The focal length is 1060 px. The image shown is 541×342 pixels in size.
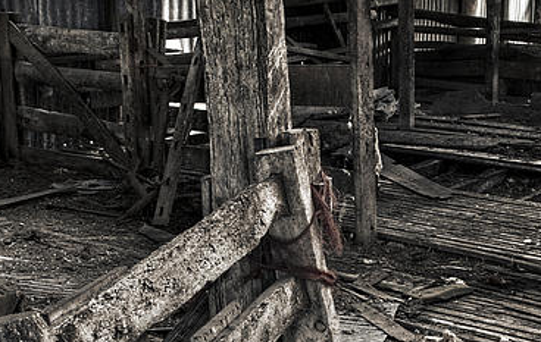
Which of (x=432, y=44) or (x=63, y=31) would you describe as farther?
(x=432, y=44)

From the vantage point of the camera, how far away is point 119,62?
36.1ft

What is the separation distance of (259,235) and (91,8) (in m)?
10.8

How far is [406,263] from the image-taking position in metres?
8.59

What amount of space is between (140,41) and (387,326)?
438 cm

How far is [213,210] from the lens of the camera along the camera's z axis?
11.9ft

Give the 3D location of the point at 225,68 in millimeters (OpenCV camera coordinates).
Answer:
(-151, -347, 3655)

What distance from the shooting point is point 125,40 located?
10233 millimetres

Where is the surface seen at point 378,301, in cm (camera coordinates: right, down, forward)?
(78, 95, 764)

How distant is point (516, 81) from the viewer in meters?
16.5

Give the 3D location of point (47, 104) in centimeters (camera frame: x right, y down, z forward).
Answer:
(-264, -78, 1286)

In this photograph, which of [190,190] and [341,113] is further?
[341,113]

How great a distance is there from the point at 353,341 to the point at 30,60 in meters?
6.12

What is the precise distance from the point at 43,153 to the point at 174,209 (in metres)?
2.92

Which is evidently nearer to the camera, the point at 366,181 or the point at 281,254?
the point at 281,254

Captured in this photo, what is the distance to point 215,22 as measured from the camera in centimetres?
365

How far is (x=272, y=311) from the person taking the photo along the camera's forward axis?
11.1ft

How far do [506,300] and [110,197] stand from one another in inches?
183

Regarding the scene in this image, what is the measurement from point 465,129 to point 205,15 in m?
10.0

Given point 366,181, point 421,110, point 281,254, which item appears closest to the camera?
point 281,254

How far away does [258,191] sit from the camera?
3.38 metres

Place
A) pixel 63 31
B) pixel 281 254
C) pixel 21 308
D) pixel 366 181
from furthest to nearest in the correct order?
pixel 63 31, pixel 366 181, pixel 21 308, pixel 281 254

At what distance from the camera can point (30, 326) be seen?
2430 mm
